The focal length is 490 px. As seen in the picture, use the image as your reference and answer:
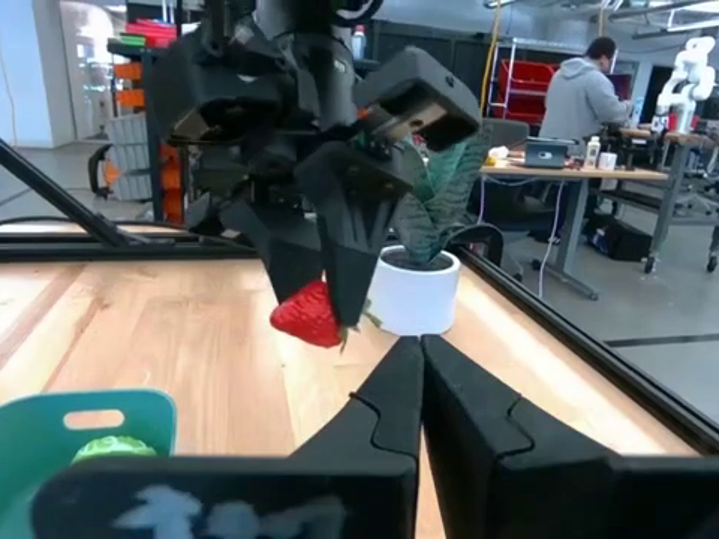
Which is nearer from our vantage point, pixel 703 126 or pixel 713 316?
pixel 713 316

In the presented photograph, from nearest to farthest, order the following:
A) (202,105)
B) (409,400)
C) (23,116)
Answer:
(409,400), (202,105), (23,116)

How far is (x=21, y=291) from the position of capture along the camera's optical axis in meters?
0.56

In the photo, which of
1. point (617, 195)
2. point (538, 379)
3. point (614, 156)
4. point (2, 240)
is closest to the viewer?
point (538, 379)

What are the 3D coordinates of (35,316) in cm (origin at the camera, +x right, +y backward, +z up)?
(-33.6, -50.5, -4.9)

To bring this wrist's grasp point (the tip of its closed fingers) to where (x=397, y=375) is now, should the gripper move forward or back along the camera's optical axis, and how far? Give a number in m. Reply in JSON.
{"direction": "back", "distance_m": 0.027}

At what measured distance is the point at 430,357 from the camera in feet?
0.30

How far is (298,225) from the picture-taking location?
27.7cm

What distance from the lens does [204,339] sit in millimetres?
486

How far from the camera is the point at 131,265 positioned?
65.7cm

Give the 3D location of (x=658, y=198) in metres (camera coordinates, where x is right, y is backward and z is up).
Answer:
(2.037, -3.221, 0.485)

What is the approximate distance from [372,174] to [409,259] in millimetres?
294

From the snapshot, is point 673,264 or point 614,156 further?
point 673,264

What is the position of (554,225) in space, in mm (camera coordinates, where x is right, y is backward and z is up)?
(1198, -2923, 270)

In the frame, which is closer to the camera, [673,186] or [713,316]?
[713,316]

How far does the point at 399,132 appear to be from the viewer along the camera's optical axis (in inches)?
8.92

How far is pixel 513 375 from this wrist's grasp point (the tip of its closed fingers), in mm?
375

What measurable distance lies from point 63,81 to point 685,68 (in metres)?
5.04

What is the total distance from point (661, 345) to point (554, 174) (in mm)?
948

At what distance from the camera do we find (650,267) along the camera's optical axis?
123.11 inches

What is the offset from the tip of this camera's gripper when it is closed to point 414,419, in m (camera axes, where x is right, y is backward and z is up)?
(-0.006, 0.043, -0.002)

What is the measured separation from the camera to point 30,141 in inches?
175.77

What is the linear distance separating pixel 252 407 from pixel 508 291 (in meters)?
0.38

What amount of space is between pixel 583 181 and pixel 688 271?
1.19 metres

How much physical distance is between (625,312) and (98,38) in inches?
202.47

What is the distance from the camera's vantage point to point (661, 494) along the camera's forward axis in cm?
3.4

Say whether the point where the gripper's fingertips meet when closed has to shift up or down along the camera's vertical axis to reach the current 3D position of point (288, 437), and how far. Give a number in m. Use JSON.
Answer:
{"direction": "down", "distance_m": 0.105}
